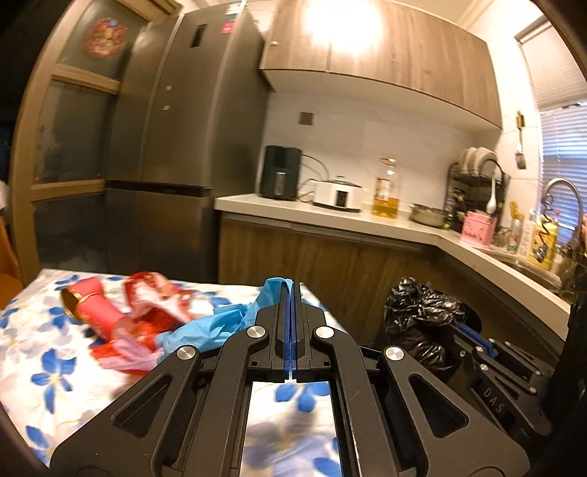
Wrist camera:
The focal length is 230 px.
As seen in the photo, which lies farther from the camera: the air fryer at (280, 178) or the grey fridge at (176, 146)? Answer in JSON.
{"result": "air fryer"}
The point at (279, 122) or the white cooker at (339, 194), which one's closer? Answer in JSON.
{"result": "white cooker at (339, 194)"}
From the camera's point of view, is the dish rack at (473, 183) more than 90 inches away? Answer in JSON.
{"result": false}
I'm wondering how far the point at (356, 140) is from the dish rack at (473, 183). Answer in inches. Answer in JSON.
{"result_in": 33.6}
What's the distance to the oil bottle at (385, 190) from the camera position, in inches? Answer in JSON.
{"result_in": 44.8}
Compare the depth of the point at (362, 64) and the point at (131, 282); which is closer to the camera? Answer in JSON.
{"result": "point at (131, 282)"}
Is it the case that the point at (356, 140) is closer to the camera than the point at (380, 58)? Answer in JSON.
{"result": false}
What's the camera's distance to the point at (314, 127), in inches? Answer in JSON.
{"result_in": 52.5}
